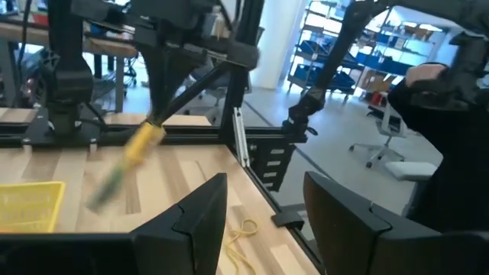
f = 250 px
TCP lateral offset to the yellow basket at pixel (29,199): Left: 30 centimeters
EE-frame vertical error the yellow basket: Down: 13 centimeters
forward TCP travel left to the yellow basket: 18 centimeters
